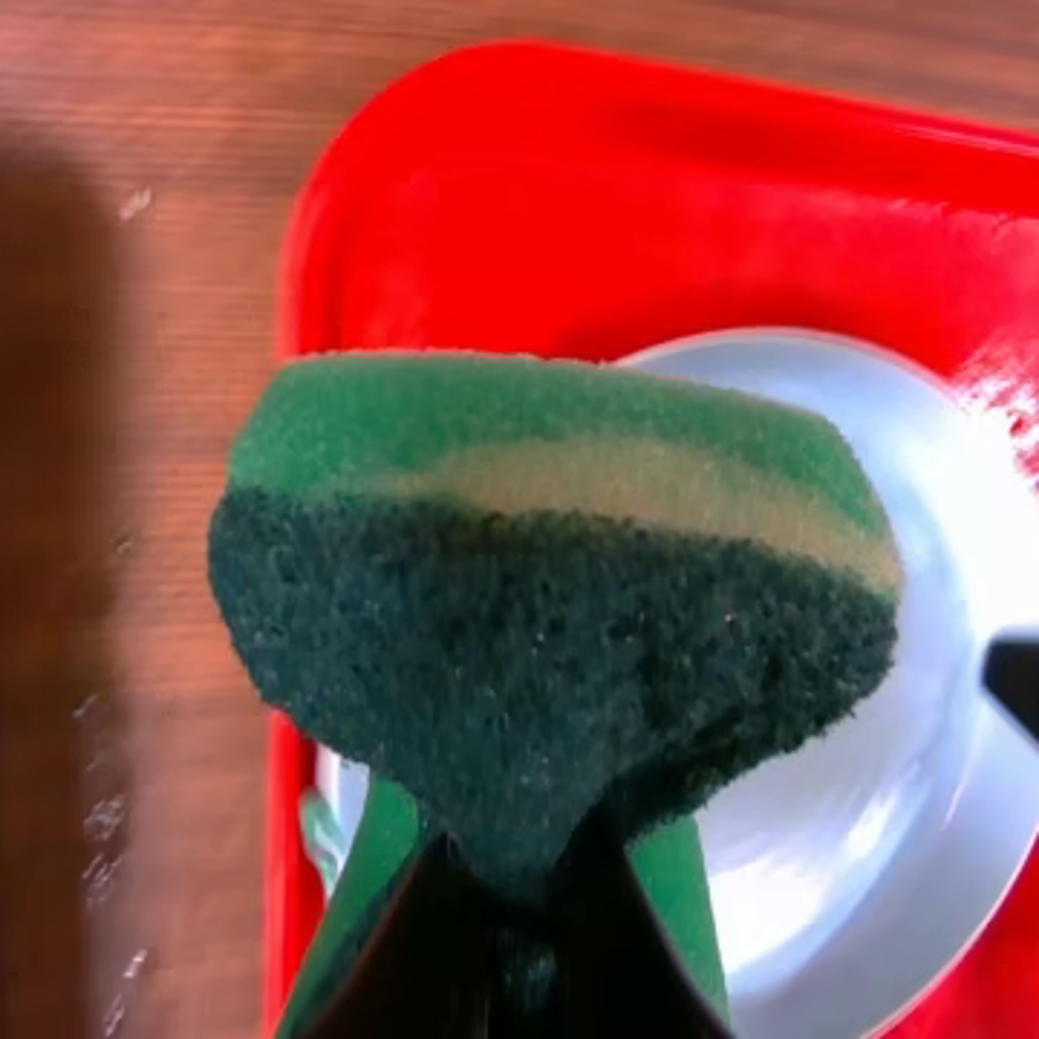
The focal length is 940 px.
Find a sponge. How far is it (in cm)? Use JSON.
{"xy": [561, 572], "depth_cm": 7.3}
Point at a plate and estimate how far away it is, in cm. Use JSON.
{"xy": [867, 838], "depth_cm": 25.6}
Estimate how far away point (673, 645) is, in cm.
7.6
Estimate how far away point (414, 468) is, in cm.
7.5
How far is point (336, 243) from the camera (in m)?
0.184
